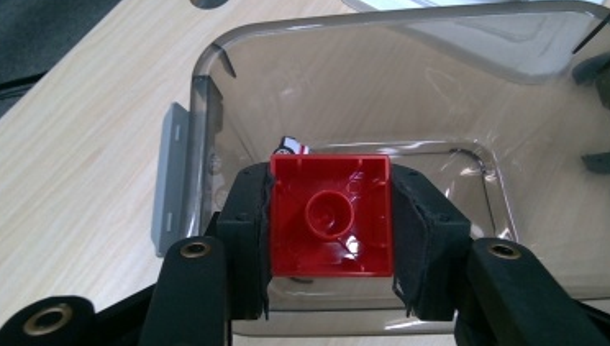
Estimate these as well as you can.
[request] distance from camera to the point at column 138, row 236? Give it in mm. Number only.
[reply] 293
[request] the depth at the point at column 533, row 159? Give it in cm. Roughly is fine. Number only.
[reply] 30
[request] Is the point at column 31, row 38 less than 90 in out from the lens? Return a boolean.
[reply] true
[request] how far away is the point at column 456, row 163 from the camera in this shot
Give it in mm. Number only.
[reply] 303
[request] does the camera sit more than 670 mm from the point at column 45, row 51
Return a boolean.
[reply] true
